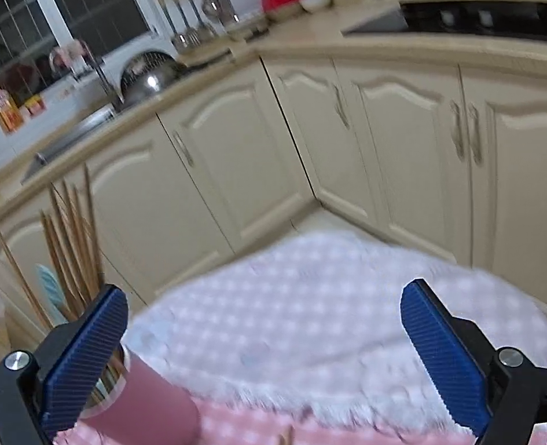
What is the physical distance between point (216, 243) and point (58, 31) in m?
1.272

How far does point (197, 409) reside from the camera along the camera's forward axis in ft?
1.011

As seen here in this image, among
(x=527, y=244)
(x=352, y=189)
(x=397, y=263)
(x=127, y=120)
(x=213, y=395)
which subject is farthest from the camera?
(x=352, y=189)

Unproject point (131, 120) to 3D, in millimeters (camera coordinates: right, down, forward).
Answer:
(-469, -329, 1077)

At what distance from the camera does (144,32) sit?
1528 millimetres

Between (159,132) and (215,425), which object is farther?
(159,132)

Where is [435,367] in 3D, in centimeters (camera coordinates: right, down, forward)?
(4.6, 4.2, 8.9)

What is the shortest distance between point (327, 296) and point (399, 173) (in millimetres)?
716

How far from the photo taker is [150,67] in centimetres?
128.8

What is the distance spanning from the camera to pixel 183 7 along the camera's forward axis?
4.853ft

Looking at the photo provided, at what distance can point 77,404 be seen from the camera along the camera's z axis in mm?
74

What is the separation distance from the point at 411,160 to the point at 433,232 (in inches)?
9.71

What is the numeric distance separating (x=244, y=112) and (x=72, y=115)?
2.862 feet

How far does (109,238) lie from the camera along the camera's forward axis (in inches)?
46.71

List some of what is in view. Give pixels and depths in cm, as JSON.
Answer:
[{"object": "pink cylindrical cup", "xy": [153, 420], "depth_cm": 24.9}]

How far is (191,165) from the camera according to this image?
124.7 centimetres

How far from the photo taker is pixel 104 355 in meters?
0.093

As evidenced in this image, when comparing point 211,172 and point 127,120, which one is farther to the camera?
point 211,172
